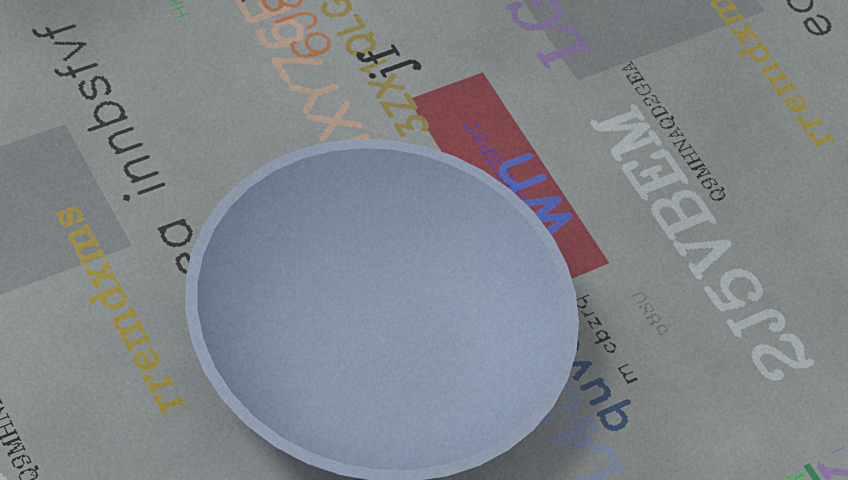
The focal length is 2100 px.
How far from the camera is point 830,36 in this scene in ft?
2.049

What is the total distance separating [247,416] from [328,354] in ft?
0.141

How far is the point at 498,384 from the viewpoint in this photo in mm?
533

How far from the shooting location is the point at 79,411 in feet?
1.710

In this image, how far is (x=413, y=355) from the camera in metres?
0.540

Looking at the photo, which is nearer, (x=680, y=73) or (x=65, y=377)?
(x=65, y=377)

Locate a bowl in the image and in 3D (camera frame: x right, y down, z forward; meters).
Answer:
[381,310], at (-0.011, 0.018, 0.545)

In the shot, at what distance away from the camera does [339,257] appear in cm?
55.1

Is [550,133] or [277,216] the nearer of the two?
[277,216]

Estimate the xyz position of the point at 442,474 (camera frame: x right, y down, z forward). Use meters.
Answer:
(0.004, 0.056, 0.498)

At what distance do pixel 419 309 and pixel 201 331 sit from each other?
6.5 centimetres

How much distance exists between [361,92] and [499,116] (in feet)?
0.129

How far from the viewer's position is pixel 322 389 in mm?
530

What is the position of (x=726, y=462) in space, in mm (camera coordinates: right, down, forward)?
(78, 57, 541)

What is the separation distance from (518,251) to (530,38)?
8.8 cm

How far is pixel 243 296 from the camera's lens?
535mm

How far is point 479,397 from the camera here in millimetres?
533

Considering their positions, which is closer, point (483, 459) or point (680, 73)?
point (483, 459)
